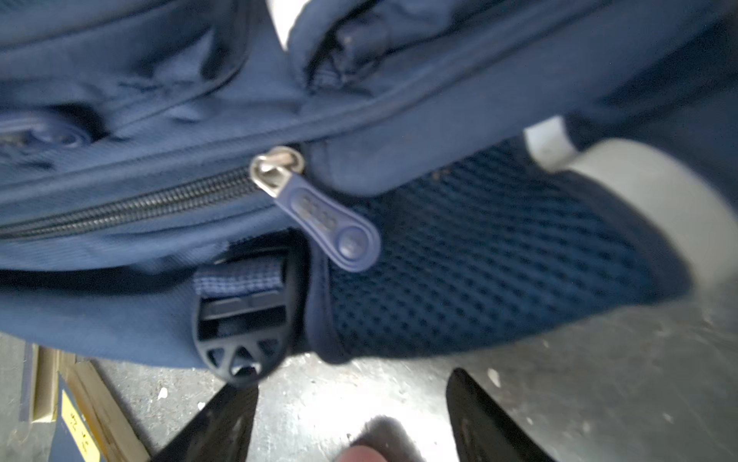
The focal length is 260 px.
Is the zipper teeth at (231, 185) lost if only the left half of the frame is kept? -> no
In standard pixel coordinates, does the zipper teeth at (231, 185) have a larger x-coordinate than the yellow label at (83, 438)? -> yes
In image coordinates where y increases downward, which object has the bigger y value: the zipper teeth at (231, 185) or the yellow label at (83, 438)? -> the yellow label
